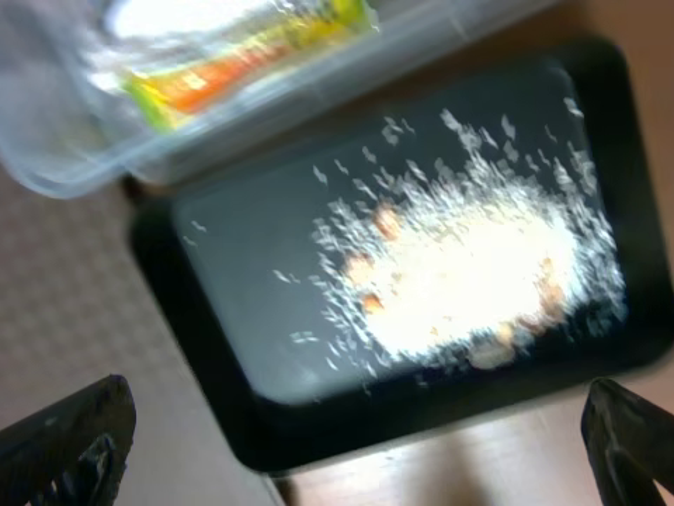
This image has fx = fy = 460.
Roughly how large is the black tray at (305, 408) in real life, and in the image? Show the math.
Actual size ≈ 27.2 cm
Edges: (176, 337), (651, 191)
Size in pixels = sqrt((651 - 176)^2 + (337 - 191)^2) = 497 px
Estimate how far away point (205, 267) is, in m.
0.29
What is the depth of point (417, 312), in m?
0.29
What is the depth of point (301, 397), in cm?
31.3
